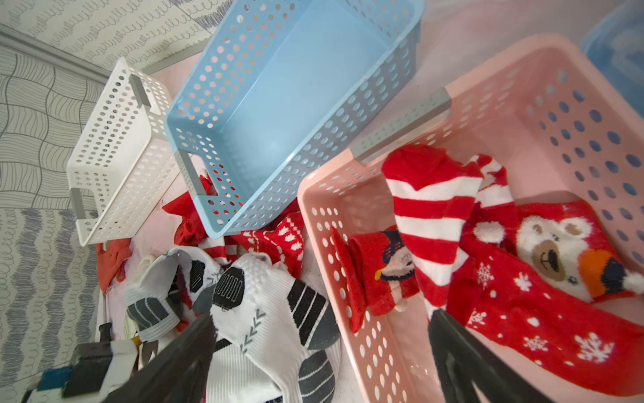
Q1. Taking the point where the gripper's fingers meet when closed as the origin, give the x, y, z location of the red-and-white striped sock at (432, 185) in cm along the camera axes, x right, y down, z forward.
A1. (8.7, -5.9, 7.8)

